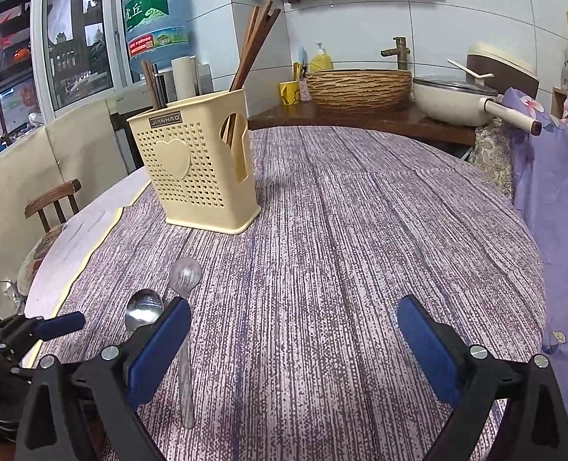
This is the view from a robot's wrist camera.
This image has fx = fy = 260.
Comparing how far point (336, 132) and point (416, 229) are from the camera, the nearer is point (416, 229).
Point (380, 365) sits 149 millimetres from the camera.
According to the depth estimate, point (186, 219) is 322 millimetres from the camera.
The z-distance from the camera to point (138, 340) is 74 millimetres.
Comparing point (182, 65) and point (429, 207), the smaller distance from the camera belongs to point (429, 207).
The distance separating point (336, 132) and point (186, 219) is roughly 420 millimetres.
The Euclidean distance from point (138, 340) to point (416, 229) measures 268 millimetres.
